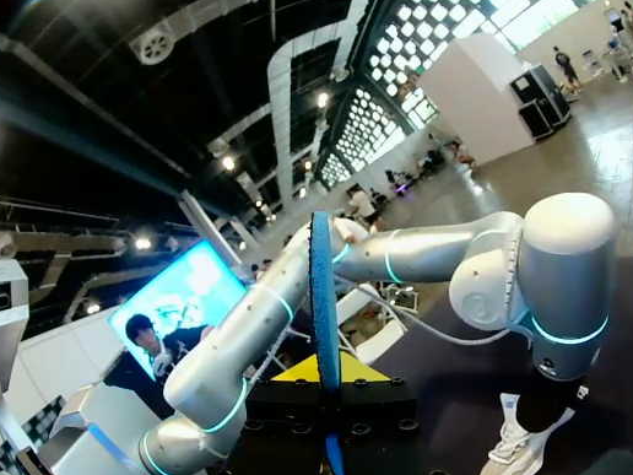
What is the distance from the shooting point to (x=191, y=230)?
648.2cm

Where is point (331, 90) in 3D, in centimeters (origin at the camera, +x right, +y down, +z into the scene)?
(36.4, -412.0, 637.1)

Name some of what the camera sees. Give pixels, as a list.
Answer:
- insole (322, 289)

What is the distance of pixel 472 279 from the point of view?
0.234 meters

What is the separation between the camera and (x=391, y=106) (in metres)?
6.639

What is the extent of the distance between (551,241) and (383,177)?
24.884 feet

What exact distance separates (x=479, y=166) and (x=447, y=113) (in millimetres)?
1546

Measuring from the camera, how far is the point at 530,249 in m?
0.160

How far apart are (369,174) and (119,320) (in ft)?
23.137

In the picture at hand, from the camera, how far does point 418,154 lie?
691.6 centimetres

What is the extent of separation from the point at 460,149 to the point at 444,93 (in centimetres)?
168.6

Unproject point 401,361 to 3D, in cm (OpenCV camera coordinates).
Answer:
(31.4, 45.7, 84.2)

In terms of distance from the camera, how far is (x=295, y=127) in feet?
22.914

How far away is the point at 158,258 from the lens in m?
5.795

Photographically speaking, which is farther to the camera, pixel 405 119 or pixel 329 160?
pixel 329 160

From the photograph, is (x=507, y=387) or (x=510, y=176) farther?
(x=510, y=176)

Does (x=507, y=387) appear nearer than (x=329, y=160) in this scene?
Yes

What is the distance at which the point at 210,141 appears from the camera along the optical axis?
5659 millimetres
